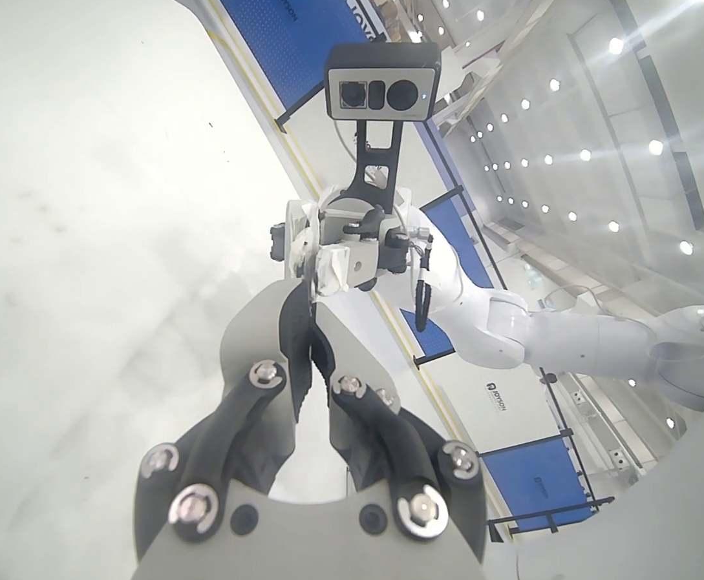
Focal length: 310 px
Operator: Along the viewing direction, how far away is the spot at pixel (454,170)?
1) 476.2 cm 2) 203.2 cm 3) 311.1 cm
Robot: 3
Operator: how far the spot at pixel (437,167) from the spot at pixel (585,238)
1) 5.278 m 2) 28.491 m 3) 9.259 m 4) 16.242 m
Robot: 1
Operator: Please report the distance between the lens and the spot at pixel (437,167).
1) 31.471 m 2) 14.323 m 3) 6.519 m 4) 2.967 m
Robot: 4
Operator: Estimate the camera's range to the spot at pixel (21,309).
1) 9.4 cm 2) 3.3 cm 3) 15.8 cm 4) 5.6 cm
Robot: 3
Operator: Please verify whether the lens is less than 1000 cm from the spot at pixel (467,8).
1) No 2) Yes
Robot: 2
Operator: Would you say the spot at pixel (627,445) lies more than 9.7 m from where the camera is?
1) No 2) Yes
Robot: 1
